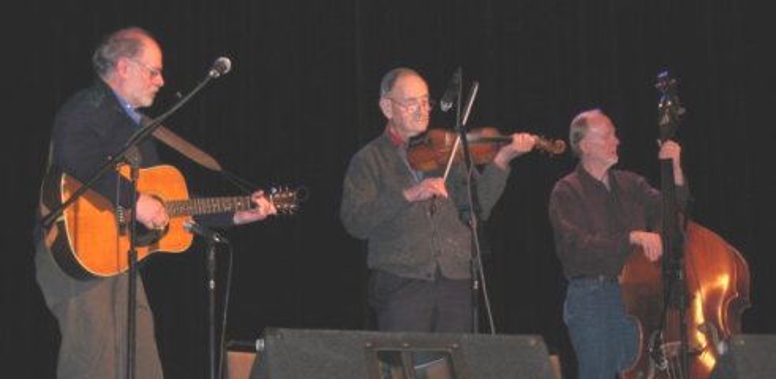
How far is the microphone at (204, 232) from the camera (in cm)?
458.6
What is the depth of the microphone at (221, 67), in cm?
400.0
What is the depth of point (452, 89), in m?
4.668
